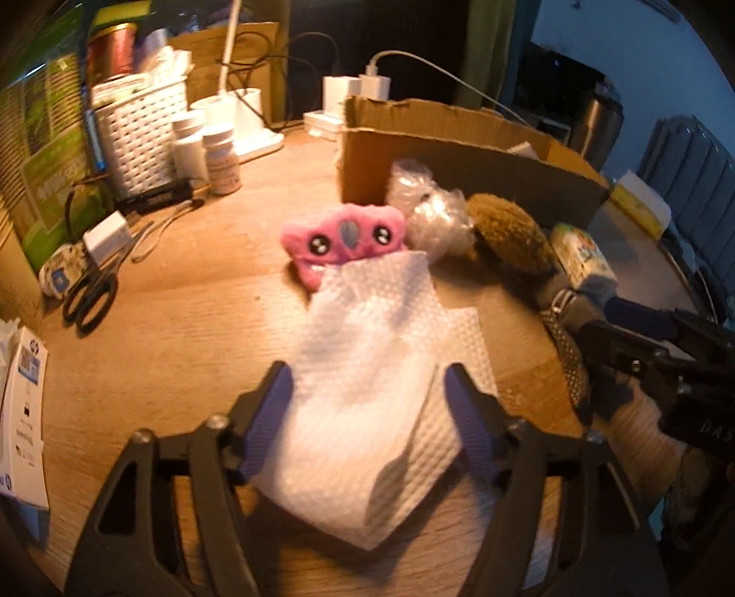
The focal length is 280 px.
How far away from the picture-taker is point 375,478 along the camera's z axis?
8.1 centimetres

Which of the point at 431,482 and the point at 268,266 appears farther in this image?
the point at 268,266

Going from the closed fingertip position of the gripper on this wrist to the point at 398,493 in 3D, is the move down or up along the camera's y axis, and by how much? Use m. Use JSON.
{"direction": "down", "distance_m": 0.038}

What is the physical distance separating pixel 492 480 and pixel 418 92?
101.0cm

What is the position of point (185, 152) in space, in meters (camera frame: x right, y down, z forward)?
(-0.165, -0.132, 0.194)

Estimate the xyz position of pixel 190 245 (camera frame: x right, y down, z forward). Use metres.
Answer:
(-0.130, -0.038, 0.177)

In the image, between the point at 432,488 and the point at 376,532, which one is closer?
the point at 376,532

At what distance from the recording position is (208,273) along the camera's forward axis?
162 millimetres

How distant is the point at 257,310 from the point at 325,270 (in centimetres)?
4.5

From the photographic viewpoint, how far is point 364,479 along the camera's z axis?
0.080 m

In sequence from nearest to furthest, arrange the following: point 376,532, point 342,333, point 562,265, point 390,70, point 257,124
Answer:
1. point 376,532
2. point 342,333
3. point 562,265
4. point 257,124
5. point 390,70

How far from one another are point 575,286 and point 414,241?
0.442 feet

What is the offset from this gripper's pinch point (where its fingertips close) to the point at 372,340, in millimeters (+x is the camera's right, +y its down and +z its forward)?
(4, -14, 1)

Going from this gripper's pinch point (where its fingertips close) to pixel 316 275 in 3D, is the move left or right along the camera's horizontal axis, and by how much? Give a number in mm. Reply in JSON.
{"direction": "left", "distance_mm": 26}

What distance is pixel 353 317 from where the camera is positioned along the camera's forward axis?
136 mm

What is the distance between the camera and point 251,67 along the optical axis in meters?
0.258

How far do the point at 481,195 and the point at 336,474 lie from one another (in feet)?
0.574

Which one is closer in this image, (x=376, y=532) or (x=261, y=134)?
(x=376, y=532)

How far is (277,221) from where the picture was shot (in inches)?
7.91

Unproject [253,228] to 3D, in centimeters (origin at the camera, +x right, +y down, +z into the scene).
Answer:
(-8.3, -5.1, 19.4)

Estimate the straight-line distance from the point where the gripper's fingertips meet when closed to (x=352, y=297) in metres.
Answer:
0.036

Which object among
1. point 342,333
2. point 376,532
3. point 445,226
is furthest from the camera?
point 445,226

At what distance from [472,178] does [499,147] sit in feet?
0.476

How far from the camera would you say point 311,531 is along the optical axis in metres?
0.083

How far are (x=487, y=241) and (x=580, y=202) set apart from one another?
14.4 centimetres

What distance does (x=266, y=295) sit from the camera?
15.6 centimetres

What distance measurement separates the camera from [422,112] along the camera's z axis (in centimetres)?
25.0
